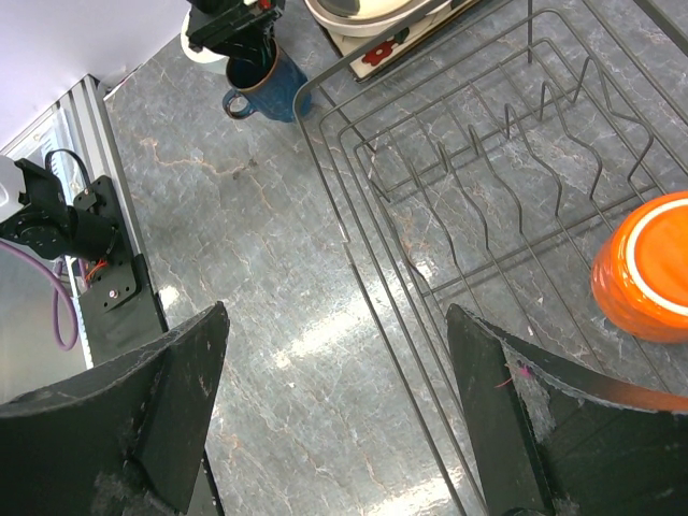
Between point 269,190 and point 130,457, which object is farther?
point 269,190

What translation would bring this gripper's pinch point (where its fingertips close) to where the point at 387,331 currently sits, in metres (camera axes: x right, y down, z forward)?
(0.045, 0.049, 0.255)

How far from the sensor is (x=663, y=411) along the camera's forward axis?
0.053 metres

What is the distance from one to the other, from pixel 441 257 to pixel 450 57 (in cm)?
21.8

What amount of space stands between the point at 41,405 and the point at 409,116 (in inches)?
16.12

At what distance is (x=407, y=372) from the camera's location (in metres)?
0.388

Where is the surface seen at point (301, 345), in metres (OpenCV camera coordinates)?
(-0.042, 0.090, 0.435)

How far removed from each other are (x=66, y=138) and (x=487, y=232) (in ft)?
2.189

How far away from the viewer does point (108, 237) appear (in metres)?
0.546

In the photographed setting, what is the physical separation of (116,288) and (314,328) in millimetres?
285

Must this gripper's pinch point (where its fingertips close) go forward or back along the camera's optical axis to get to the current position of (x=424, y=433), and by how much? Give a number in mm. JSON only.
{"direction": "forward", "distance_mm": 222}

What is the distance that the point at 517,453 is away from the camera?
0.092 m

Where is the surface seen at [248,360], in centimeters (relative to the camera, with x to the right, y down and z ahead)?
(-10.1, 11.0, 45.4)

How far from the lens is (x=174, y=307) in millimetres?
510

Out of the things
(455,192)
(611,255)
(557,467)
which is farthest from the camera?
(455,192)

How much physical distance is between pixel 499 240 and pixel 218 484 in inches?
14.76

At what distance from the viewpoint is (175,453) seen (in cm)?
10.3

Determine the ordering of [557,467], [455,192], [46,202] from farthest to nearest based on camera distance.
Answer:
[46,202] → [455,192] → [557,467]

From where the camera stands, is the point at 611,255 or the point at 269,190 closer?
the point at 611,255

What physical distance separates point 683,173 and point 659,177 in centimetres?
1.6

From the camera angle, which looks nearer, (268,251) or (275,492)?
(275,492)

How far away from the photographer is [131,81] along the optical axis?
64.3 cm

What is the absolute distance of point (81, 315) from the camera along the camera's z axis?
0.568 meters

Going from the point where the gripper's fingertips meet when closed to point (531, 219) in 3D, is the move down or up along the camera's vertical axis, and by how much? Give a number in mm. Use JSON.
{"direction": "up", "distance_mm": 56}

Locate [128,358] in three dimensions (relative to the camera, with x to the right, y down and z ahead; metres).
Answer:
(-0.050, 0.023, 0.098)

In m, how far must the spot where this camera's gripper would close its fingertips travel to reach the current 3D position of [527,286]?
0.271

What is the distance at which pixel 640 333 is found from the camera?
29.6 centimetres
